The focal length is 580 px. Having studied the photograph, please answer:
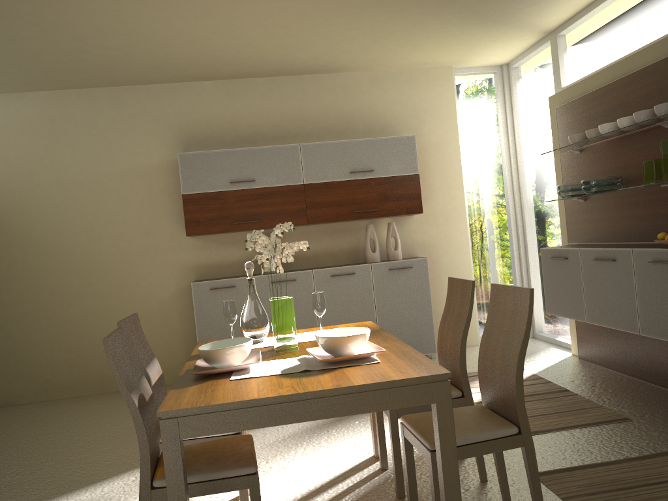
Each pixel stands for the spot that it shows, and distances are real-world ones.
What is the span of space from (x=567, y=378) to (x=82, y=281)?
177 inches

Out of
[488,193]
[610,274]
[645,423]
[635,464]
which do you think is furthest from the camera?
[488,193]

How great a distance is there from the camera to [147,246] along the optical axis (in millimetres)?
5731

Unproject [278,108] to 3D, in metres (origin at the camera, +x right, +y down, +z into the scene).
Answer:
(-0.57, -1.45, 5.90)

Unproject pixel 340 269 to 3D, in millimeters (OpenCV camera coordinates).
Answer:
(67, 188, 5648)

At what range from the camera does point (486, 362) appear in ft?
8.44

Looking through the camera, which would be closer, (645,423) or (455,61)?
(645,423)

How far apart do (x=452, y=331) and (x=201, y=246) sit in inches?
135

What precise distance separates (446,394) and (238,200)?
3855 millimetres

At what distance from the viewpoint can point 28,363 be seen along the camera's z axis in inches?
220

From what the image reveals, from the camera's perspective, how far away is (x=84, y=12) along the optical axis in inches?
155

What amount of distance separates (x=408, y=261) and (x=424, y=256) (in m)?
0.44

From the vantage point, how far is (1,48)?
4425mm

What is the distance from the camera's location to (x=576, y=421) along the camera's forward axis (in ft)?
11.9

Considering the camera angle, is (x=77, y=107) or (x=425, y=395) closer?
(x=425, y=395)

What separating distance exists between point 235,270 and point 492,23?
3310 mm

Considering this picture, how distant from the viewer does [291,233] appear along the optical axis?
592cm

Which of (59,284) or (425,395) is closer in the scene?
(425,395)

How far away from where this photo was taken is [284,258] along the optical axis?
276cm

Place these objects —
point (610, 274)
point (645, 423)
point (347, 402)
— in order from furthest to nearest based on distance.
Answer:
point (610, 274) > point (645, 423) > point (347, 402)

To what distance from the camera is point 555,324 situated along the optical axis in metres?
5.87

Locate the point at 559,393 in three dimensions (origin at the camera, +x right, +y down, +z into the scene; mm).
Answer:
(1648, 1047, 4231)

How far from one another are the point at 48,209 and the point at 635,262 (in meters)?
5.09
